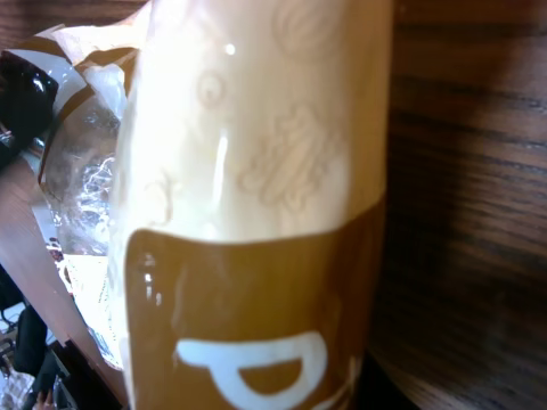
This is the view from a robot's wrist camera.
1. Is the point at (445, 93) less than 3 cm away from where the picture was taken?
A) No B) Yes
A
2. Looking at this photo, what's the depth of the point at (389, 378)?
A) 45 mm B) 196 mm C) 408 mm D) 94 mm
D
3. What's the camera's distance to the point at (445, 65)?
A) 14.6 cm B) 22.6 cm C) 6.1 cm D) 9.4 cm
C
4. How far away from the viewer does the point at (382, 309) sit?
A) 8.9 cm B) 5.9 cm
A
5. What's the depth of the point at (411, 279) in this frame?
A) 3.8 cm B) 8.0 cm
B
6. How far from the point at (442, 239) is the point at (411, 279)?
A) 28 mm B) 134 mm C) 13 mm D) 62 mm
C
